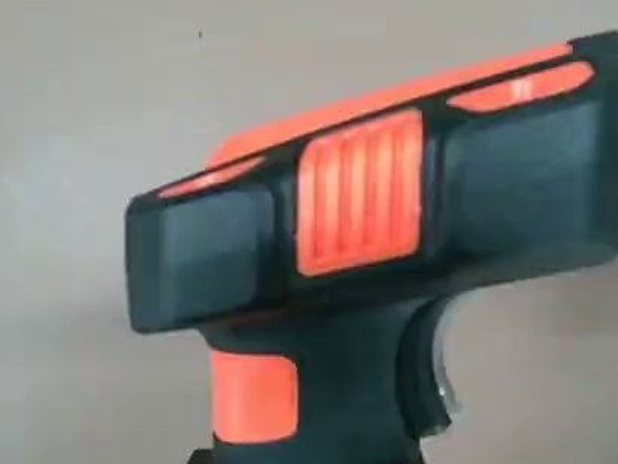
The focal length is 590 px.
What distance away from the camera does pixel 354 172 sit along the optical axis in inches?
3.81

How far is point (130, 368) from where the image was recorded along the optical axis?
445mm

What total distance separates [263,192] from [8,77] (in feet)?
1.426

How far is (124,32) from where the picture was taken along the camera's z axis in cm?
43.5

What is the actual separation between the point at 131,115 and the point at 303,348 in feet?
1.184

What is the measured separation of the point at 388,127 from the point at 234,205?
0.029m

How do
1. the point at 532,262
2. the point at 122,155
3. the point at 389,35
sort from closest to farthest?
1. the point at 532,262
2. the point at 389,35
3. the point at 122,155

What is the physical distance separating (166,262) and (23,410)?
44.0cm

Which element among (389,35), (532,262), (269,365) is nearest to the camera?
(532,262)

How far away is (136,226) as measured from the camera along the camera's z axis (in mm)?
113

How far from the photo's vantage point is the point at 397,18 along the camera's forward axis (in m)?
0.386

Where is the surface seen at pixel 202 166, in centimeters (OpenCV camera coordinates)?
(-7.4, -4.5, 42.3)

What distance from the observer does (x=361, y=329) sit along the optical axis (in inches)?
4.52

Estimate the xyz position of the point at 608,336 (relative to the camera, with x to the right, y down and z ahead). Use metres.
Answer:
(0.189, 0.066, 0.355)

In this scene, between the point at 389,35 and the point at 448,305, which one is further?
the point at 389,35

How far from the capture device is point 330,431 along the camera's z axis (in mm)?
117

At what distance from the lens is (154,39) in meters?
0.430

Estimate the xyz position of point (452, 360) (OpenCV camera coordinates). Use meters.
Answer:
(0.096, 0.086, 0.380)

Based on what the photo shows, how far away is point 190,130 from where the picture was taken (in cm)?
42.5

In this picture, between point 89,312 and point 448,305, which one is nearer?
point 448,305

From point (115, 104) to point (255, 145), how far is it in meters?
0.358

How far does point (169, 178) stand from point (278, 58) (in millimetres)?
114

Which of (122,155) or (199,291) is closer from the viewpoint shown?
(199,291)
